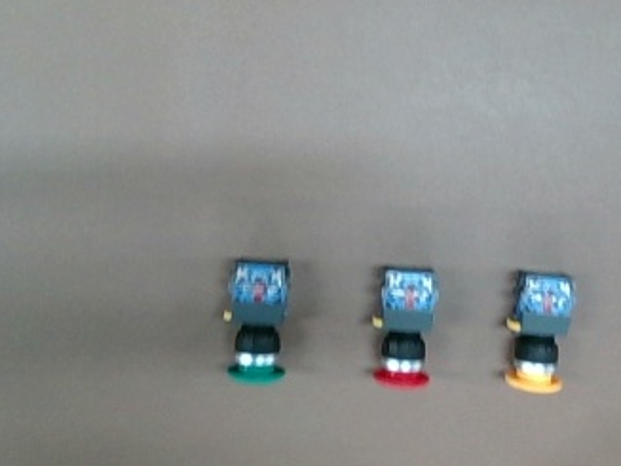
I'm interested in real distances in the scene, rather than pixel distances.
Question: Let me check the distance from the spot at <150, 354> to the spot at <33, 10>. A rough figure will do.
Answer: Estimated: 22 cm.

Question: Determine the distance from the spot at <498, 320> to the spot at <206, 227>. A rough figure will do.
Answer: approx 20 cm

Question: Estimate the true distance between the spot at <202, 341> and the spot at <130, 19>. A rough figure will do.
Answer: They're about 21 cm apart.

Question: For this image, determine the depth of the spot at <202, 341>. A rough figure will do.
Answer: Its depth is about 50 cm.

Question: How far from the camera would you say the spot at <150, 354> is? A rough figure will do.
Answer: 50 cm from the camera.

